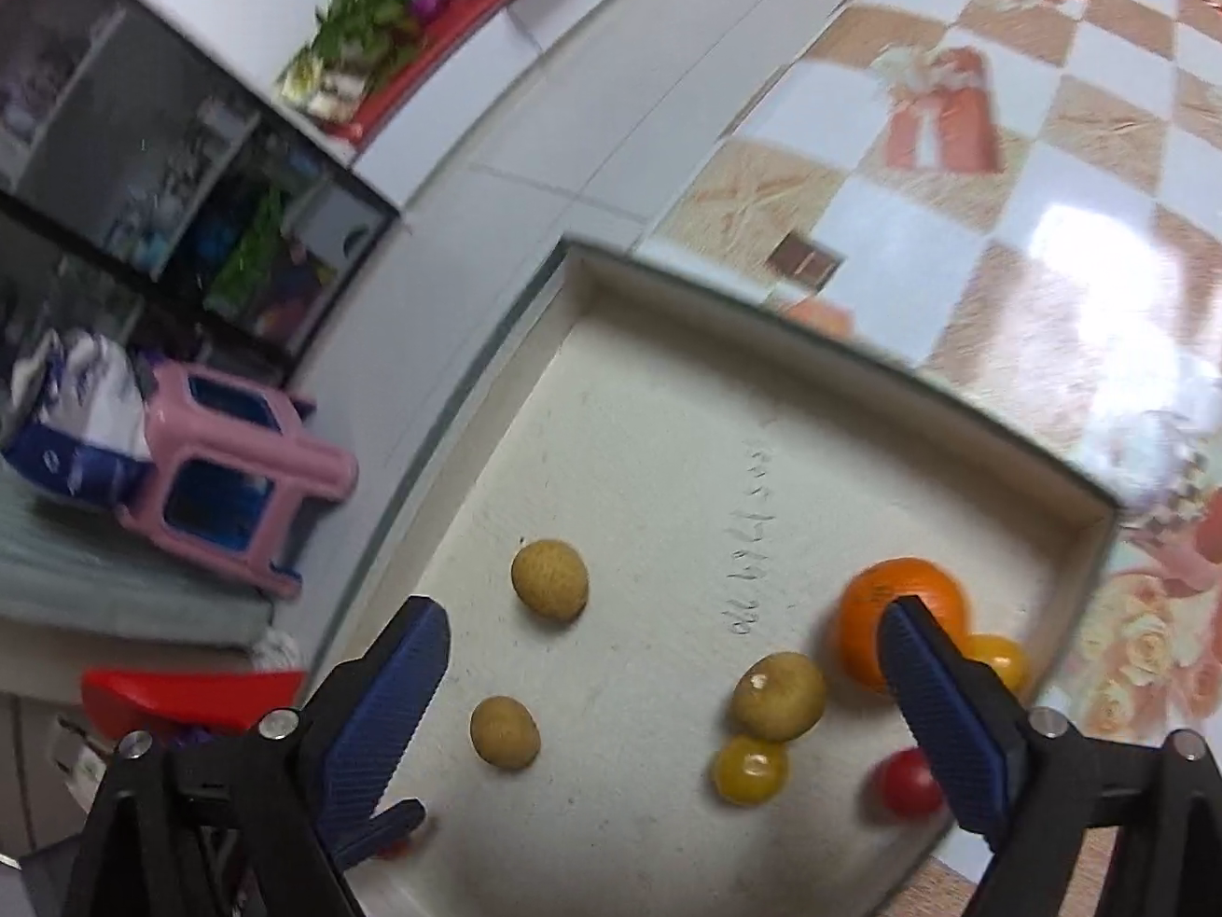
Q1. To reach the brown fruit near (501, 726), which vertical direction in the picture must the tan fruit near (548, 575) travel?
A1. Down

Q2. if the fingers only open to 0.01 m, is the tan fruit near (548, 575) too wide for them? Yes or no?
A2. Yes

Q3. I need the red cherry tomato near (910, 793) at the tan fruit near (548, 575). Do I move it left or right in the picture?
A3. Left

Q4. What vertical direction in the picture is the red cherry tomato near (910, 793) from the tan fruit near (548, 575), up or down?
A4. Down

